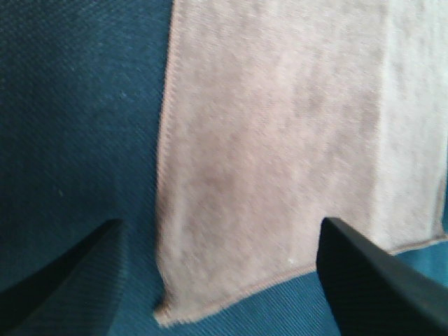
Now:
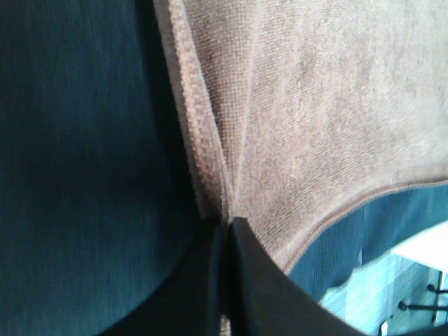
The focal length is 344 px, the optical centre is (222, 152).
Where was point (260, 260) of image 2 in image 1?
on the gripper
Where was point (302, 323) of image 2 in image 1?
on the gripper
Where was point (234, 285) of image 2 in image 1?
on the gripper
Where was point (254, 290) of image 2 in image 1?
on the gripper
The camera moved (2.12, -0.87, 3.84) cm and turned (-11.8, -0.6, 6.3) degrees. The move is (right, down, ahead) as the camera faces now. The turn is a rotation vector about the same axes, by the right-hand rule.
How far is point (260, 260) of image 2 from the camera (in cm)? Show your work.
Match in image 1: it moves with the camera, so can't triangulate
Estimated depth ~ 8.8 cm
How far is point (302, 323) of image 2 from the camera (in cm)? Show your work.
Match in image 1: it moves with the camera, so can't triangulate
Estimated depth ~ 6.2 cm
